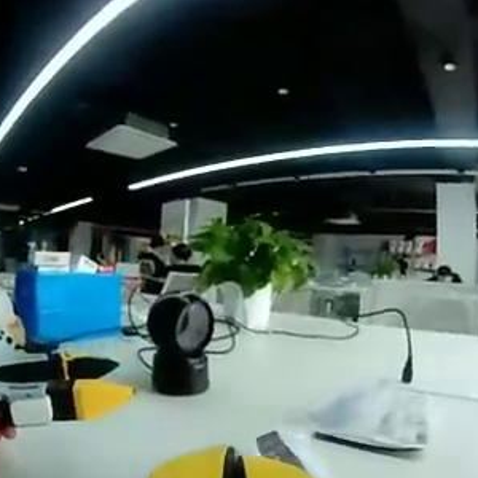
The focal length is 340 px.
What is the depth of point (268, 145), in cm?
424.3
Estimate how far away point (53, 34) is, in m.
1.832
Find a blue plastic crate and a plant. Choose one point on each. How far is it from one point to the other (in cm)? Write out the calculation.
Blue plastic crate: pixel (59, 305), depth: about 60.9 cm
Plant: pixel (250, 254), depth: about 90.7 cm
Difference across the image: about 40.9 cm
Depth difference = 90.7 - 60.9 = 29.8 cm
Total distance = sqrt(difference across the image^2 + depth difference^2) = sqrt(40.9^2 + 29.8^2) = 50.6 cm
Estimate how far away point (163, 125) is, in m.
3.751
